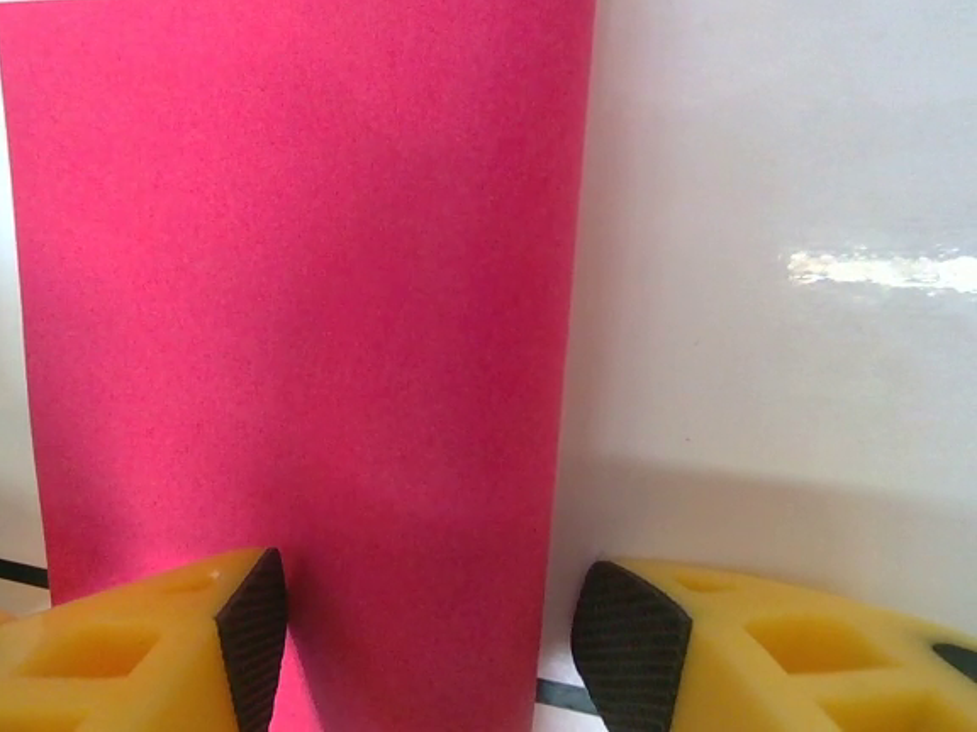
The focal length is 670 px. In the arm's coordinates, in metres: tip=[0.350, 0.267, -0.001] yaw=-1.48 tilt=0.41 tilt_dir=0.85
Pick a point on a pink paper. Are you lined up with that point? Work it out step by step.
Pink paper: at (295, 190)
Spot straight below the gripper: (448, 579)
Error right in the image: about -0.015 m
Error up in the image: about 0.054 m
Image right, in the arm's axes = (cos(yaw), sin(yaw)) = (cos(-1.48), sin(-1.48)) = (0.091, -0.996)
Image up, in the arm's axes = (-sin(yaw), cos(yaw)) = (0.996, 0.091)
Move = error right * image right + error up * image up = -0.015 * (0.091, -0.996) + 0.054 * (0.996, 0.091) = (0.052, 0.020) m
New position = tip + move = (0.350, 0.267) + (0.052, 0.020) = (0.402, 0.287) m
Length of the move = sqrt(0.052^2 + 0.020^2) = 0.056 m
Lined up (within 0.02 m)? 0.056 >= 0.02, so no
